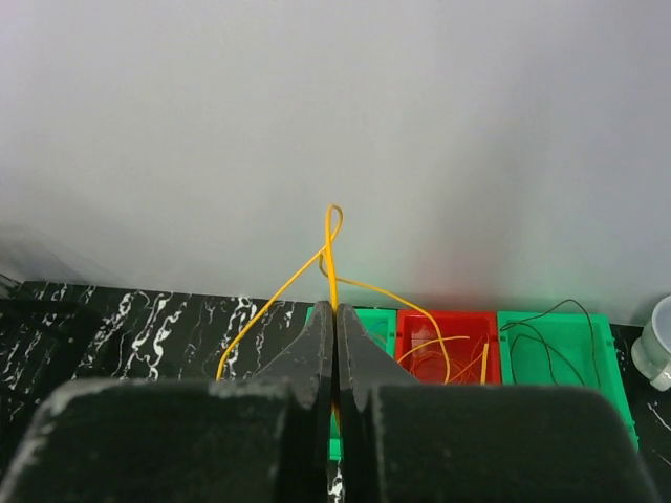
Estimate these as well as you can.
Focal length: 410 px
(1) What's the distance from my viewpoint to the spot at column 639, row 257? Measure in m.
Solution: ~0.407 m.
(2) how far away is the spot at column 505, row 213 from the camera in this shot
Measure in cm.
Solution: ~38.6 cm.
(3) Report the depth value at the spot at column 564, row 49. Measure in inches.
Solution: ~9.8 in.
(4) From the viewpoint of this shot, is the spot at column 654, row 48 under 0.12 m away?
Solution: No.
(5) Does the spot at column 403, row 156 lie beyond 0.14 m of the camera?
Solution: Yes.
